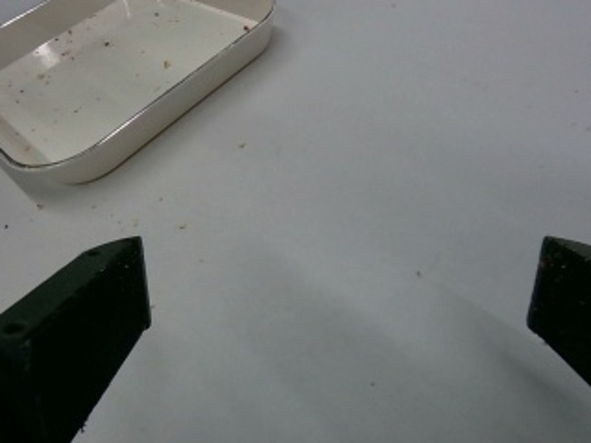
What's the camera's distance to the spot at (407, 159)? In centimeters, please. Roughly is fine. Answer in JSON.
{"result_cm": 15}

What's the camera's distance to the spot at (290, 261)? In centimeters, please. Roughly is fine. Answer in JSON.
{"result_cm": 14}

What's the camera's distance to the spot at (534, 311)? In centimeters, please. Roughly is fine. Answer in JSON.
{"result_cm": 9}

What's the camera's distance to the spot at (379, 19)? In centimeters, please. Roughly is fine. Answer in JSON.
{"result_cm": 21}

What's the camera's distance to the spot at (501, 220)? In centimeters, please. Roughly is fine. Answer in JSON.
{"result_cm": 13}

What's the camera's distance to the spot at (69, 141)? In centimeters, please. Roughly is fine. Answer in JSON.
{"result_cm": 19}

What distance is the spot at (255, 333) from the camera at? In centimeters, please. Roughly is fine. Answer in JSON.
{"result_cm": 12}

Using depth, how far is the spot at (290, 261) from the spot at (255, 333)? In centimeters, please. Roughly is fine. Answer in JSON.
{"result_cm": 3}

